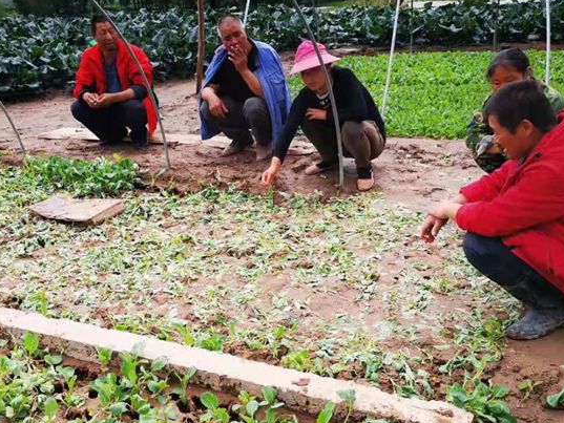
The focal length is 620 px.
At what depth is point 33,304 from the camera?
10.6 ft

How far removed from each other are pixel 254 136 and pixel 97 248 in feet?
6.39

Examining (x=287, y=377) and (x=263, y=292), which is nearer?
(x=287, y=377)

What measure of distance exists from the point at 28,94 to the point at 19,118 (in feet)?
4.71

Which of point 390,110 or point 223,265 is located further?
point 390,110

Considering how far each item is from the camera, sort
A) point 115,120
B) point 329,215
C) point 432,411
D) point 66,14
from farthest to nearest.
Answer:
point 66,14, point 115,120, point 329,215, point 432,411

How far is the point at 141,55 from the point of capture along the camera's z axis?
5952 mm

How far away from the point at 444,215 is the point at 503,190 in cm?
26

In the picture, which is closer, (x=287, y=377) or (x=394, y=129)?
(x=287, y=377)

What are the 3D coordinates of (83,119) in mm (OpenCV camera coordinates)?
(-1923, -894, 5987)

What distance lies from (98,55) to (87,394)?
4107 mm

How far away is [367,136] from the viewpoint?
4.60 m

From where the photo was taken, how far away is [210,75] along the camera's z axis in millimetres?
5432

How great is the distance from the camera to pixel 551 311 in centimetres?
271

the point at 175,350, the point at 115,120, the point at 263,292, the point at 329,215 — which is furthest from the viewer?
the point at 115,120

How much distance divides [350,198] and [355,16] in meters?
9.89

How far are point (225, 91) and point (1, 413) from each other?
3696 mm

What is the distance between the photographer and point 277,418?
227 cm

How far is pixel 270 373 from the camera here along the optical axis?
7.86 ft

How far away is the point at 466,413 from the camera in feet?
7.17

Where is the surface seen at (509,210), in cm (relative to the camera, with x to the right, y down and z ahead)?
(90, 0, 254)

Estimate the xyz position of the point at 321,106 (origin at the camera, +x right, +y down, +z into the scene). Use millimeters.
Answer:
(288, -765, 4616)

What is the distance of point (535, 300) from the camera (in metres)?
2.72
